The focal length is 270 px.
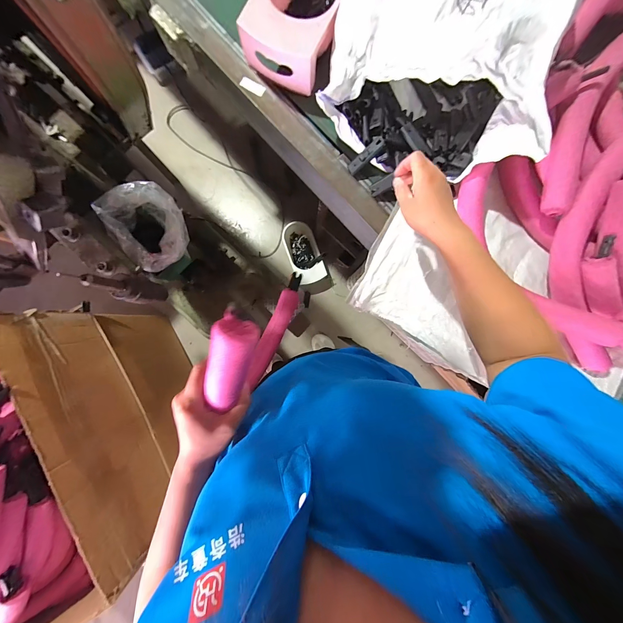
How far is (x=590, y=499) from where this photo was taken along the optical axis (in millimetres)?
148

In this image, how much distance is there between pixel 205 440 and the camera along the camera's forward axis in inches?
11.94

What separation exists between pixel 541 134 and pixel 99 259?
74.7 centimetres

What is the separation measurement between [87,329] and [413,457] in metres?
0.98

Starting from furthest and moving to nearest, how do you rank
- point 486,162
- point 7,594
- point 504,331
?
point 7,594 → point 486,162 → point 504,331

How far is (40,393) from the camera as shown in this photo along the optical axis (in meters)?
0.62

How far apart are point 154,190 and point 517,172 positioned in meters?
0.70

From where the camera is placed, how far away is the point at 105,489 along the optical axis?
0.66m

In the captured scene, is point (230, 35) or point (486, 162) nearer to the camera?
point (486, 162)

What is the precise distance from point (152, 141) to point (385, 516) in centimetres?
167.8

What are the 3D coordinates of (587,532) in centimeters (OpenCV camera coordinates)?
(14.0, 11.2, 13.7)

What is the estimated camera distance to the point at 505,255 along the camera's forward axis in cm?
56.5

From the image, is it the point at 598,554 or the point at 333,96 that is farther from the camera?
the point at 333,96

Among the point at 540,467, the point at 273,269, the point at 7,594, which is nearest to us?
the point at 540,467

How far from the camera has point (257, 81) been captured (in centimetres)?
55.2

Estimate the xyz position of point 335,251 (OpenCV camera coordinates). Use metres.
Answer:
(0.120, -0.297, 1.340)

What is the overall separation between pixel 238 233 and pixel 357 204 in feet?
3.04

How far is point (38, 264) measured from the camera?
11.02 inches

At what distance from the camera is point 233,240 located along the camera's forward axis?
130.9cm

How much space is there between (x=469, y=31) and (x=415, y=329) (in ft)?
1.52

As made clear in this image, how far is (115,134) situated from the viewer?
2.533 feet

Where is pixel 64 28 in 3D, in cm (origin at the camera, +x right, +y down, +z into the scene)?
(-33.7, -38.7, 36.9)

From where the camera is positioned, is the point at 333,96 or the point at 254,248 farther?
the point at 254,248
